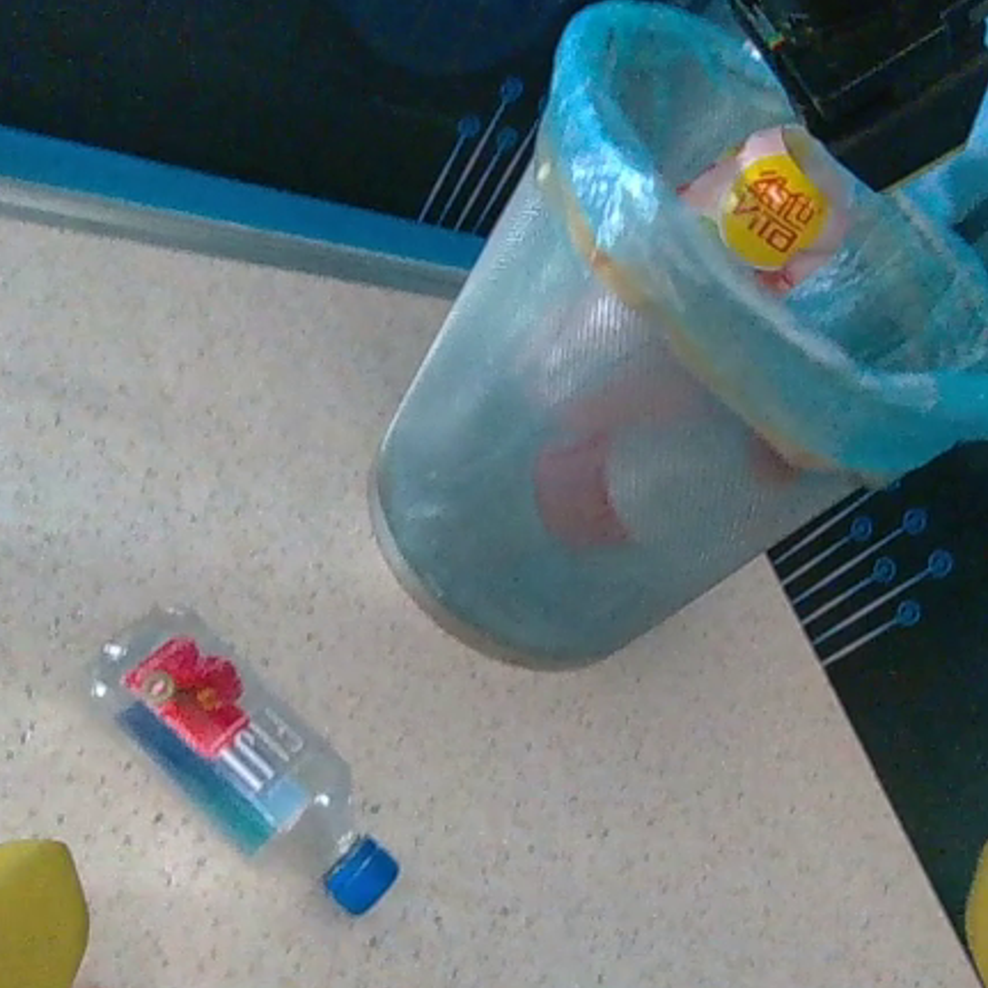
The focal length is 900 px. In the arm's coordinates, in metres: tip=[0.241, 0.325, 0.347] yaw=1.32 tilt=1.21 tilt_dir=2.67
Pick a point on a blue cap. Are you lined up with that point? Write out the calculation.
Blue cap: at (365, 872)
Spot straight below the gripper: below the image
Offset right in the image ≈ 0.092 m
Offset up in the image ≈ 0.107 m
Image right, in the arm's axes = (cos(yaw), sin(yaw)) = (cos(1.32), sin(1.32)) = (0.248, 0.969)
Image up, in the arm's axes = (-sin(yaw), cos(yaw)) = (-0.969, 0.248)
Move = offset right × image right + offset up × image up = 0.092 × (0.248, 0.969) + 0.107 × (-0.969, 0.248) = (-0.081, 0.116) m
Goal = tip + move = (0.241, 0.325) + (-0.081, 0.116) = (0.160, 0.441) m
Distance to move = √((-0.081)² + 0.116²) = 0.141 m
Lined up (within 0.02 m)? 0.141 ≥ 0.02, so no
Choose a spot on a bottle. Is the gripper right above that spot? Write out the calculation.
Bottle: at (264, 775)
Spot straight below the gripper: below the image
Offset right in the image ≈ 0.039 m
Offset up in the image ≈ 0.135 m
Image right, in the arm's axes = (cos(yaw), sin(yaw)) = (cos(1.32), sin(1.32)) = (0.248, 0.969)
Image up, in the arm's axes = (-sin(yaw), cos(yaw)) = (-0.969, 0.248)
Move = offset right × image right + offset up × image up = 0.039 × (0.248, 0.969) + 0.135 × (-0.969, 0.248) = (-0.121, 0.071) m
Goal = tip + move = (0.241, 0.325) + (-0.121, 0.071) = (0.120, 0.396) m
Distance to move = √((-0.121)² + 0.071²) = 0.140 m
Lined up (within 0.02 m)? 0.140 ≥ 0.02, so no
